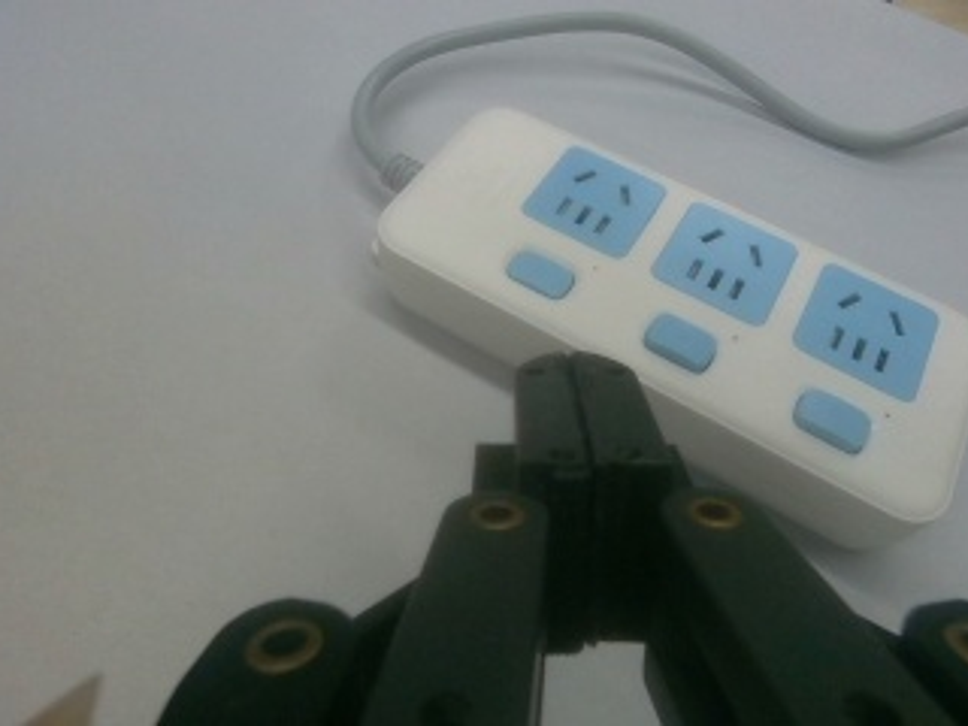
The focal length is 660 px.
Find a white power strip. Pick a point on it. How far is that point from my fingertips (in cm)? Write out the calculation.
Where the fingertips would meet: pixel (562, 401), depth ≈ 11.2 cm
White power strip: pixel (552, 249), depth ≈ 18.6 cm
Ahead = object depth − fingertip depth = 18.6 − 11.2 = 7.4 cm
Right of the fingertips ≈ 0.3 cm
Down from the fingertips ≈ -3.8 cm
Distance = √(ahead² + right² + down²) = √(7.4² + 0.3² + (-3.8)²) = 8.3 cm
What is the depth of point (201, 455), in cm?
18.1
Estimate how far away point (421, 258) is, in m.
0.182
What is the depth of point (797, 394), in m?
0.167
